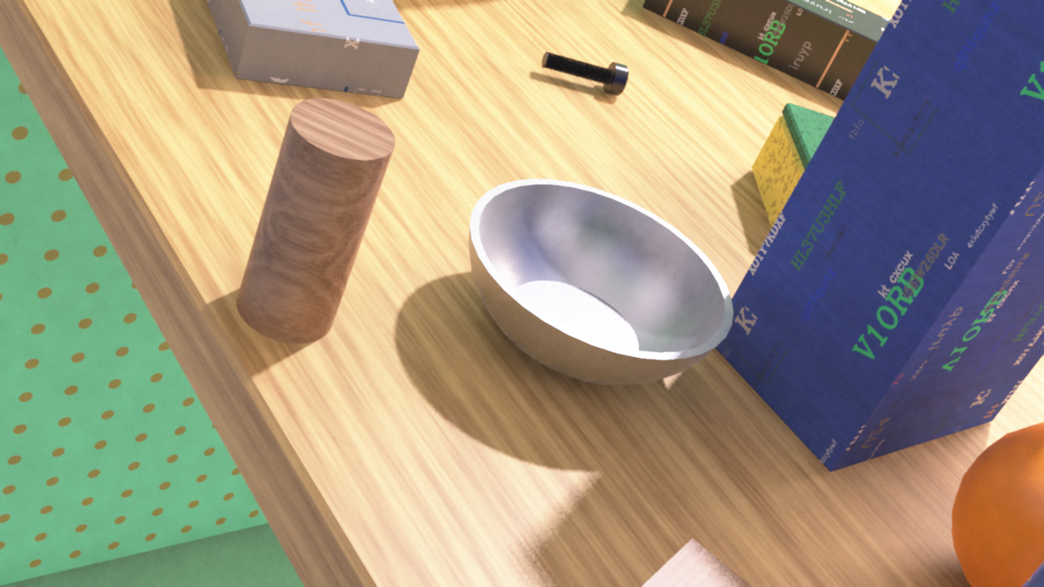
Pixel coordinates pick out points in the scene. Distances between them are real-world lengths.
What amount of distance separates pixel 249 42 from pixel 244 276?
0.14 m

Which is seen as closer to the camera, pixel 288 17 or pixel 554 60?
pixel 288 17

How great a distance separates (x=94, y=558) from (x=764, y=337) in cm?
102.3

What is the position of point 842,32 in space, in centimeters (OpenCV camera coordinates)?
(17.4, -14.2, 70.4)

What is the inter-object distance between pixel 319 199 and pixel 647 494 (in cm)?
13.6

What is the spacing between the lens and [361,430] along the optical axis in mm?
381

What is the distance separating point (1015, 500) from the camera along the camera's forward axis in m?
0.39

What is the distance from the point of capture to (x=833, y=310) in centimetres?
43.6

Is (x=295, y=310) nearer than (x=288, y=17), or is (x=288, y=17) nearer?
(x=295, y=310)

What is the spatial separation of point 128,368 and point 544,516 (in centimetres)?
85.3

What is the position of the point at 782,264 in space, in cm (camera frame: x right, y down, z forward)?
(9.1, -1.0, 45.1)

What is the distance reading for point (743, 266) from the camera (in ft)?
1.76

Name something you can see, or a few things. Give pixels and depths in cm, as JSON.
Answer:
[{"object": "bolt", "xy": [590, 72], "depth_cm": 61.2}, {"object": "bowl", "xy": [594, 283], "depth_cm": 47.5}]

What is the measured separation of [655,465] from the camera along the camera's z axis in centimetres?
41.6

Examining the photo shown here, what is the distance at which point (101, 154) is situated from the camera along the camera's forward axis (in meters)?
0.45

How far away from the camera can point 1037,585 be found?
28.7 cm

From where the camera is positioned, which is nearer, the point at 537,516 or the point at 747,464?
the point at 537,516

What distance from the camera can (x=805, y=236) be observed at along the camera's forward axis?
442 mm
